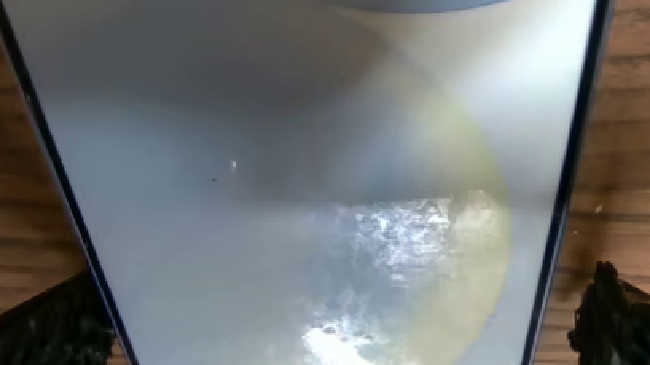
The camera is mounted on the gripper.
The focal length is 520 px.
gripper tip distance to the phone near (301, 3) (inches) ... 2.3
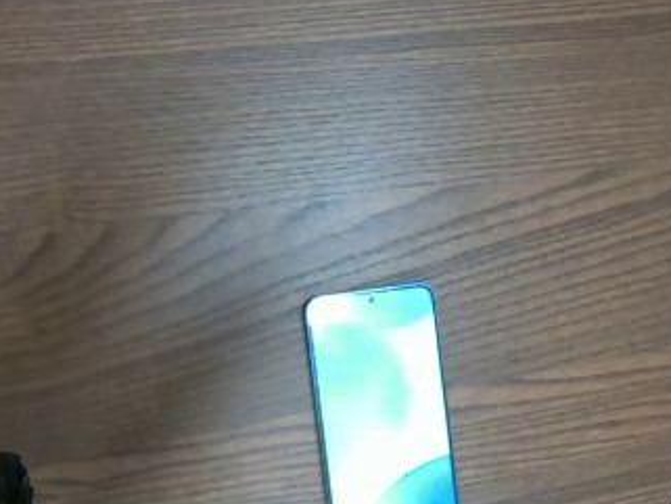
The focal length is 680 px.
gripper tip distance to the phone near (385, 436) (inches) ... 11.9
